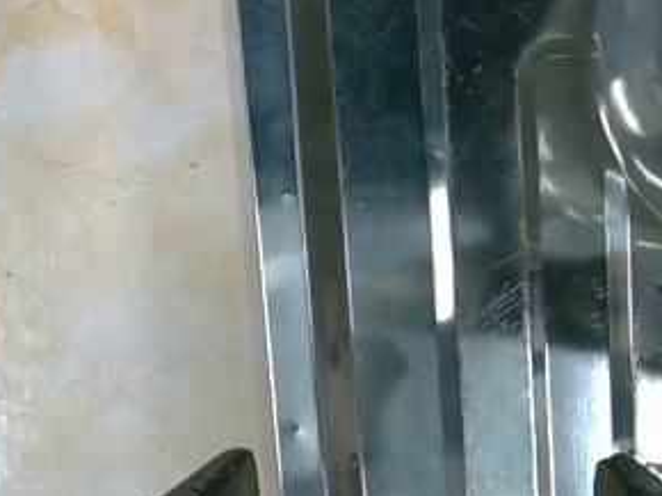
Where along the depth axis is pixel column 624, row 289, counting from the camera? Use metres.
0.217
Where along the depth axis is pixel column 537, row 14, counting from the camera? Use metres.
0.216
Where along the depth axis is pixel column 642, row 136, counting from the camera? Use metres.
0.161
Where along the depth axis is pixel column 421, row 24, counting from the camera? Use metres.
0.217
Where along the depth axis is pixel column 1, row 442, counting from the camera? Use metres.
0.223
Where along the depth axis is pixel column 348, row 478, counting from the camera? Use metres.
0.218
